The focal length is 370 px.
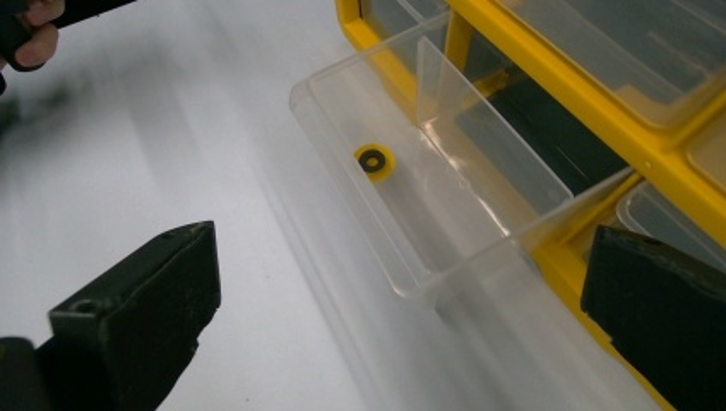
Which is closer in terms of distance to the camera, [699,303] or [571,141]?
[699,303]

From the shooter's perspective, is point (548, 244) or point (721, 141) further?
point (548, 244)

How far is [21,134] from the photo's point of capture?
0.325 m

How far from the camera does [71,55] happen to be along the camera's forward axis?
1.200 feet

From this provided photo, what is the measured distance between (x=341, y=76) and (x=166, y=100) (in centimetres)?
21.4

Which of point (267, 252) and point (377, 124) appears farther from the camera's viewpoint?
point (377, 124)

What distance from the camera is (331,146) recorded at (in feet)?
0.556

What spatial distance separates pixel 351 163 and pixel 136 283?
111mm

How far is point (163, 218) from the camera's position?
0.276 meters

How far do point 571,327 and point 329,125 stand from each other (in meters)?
0.183

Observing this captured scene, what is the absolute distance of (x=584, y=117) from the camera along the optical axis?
6.02 inches

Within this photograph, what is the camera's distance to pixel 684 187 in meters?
0.129

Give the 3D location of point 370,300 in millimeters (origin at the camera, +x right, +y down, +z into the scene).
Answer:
(5, 61, 237)

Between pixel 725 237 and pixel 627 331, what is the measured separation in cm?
8.4

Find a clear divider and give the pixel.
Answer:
[488,136]

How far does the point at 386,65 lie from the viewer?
0.666ft

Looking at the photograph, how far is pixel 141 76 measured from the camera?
1.134 ft

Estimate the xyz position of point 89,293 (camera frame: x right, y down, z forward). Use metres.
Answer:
(-0.043, 0.014, 0.059)
